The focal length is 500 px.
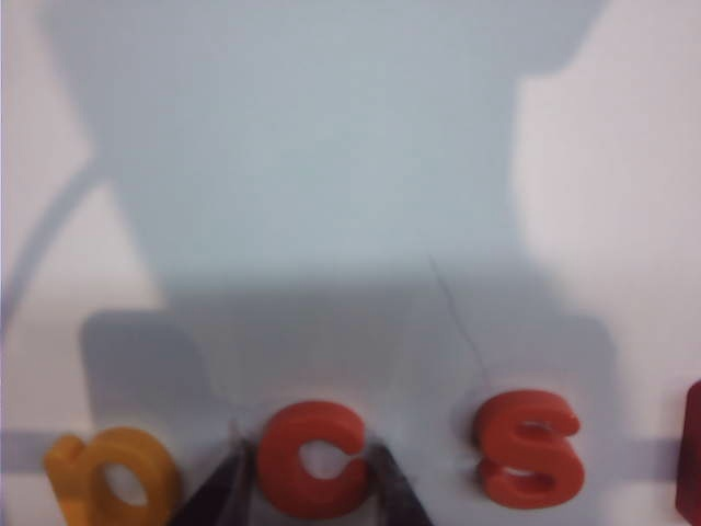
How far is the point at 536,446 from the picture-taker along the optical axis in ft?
0.310

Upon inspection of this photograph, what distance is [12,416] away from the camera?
0.330 ft

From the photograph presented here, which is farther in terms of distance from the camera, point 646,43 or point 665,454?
point 665,454

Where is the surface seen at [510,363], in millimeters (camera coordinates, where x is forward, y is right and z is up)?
(96, 30, -20)

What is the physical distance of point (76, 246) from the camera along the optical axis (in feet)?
0.297

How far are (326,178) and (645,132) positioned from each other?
0.177 ft

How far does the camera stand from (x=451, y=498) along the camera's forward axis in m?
0.104

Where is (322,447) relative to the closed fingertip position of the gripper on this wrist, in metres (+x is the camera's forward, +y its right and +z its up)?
(0.004, 0.002, 0.000)

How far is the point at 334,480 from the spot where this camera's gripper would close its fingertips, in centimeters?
1.0

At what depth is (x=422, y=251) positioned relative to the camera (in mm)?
90

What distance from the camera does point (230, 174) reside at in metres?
0.086

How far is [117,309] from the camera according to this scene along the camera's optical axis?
0.308 feet

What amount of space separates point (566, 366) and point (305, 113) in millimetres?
67

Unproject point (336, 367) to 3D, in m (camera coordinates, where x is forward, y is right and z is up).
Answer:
(0.097, -0.004, -0.021)

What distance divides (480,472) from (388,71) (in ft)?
0.258

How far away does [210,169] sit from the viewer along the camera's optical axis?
86 millimetres

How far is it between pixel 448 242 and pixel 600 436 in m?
0.051

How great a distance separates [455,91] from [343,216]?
28 millimetres

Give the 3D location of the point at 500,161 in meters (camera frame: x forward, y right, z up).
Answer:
(0.085, 0.024, 0.017)

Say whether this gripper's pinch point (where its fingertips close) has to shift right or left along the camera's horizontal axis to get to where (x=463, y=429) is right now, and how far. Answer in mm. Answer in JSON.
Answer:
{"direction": "right", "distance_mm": 30}

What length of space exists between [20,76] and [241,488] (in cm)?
8.0

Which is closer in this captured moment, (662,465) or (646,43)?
(646,43)

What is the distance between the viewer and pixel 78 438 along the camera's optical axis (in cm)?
10.1

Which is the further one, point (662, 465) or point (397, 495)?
point (662, 465)
